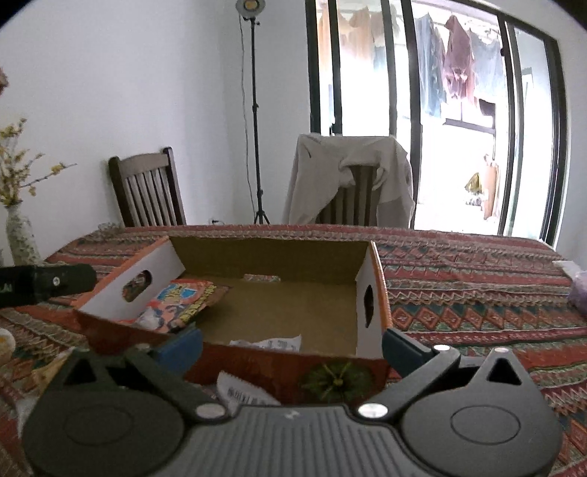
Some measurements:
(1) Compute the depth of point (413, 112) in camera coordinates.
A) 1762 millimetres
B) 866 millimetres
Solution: A) 1762 millimetres
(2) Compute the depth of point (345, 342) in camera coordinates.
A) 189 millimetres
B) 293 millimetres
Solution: B) 293 millimetres
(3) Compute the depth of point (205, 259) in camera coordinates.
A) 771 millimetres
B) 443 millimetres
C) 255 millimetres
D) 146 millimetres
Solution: B) 443 millimetres
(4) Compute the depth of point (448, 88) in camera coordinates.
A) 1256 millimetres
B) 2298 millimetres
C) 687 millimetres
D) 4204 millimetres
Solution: B) 2298 millimetres
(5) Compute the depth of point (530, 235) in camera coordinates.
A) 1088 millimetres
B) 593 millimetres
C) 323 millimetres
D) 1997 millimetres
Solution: D) 1997 millimetres
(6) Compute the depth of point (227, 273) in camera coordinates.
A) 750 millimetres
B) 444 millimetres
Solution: B) 444 millimetres
